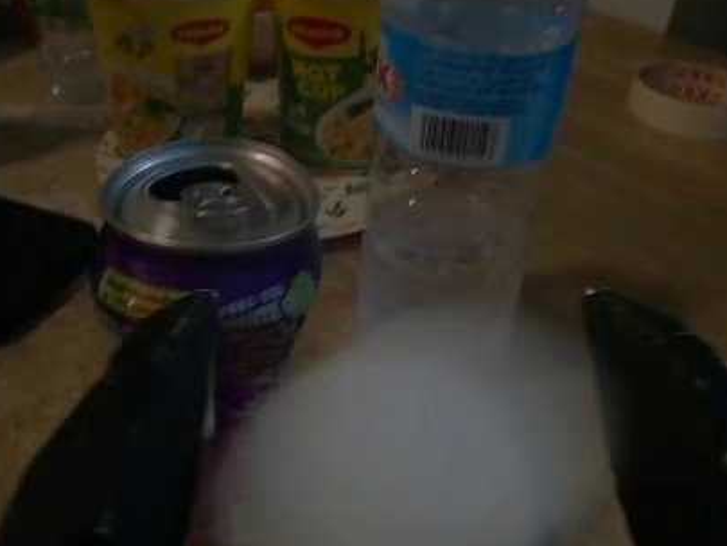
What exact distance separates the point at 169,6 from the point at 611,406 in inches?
10.77

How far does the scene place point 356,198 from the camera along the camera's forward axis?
0.369 metres

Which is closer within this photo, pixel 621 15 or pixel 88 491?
pixel 88 491

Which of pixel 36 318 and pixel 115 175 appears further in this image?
pixel 36 318

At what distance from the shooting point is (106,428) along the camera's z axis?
7.7 cm

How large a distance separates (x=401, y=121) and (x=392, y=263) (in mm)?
55

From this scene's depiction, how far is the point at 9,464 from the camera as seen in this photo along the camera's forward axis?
0.230 metres

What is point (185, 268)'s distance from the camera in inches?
6.21

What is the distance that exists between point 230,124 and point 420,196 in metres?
0.162

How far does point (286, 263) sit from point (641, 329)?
91 mm

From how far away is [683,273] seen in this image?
0.346 meters

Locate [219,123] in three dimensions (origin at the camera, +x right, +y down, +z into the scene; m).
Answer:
(-0.070, -0.074, 0.355)

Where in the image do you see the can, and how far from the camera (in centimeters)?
[209,257], 15.9 centimeters

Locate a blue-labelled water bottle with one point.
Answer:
(469, 85)

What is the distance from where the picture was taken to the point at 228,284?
159 millimetres

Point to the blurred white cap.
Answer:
[395, 487]

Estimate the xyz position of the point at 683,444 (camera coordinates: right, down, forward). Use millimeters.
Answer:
(34, 18, 79)

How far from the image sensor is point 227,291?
0.159 metres

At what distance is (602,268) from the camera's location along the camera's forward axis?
1.134 ft

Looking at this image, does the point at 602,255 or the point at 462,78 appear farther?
the point at 602,255
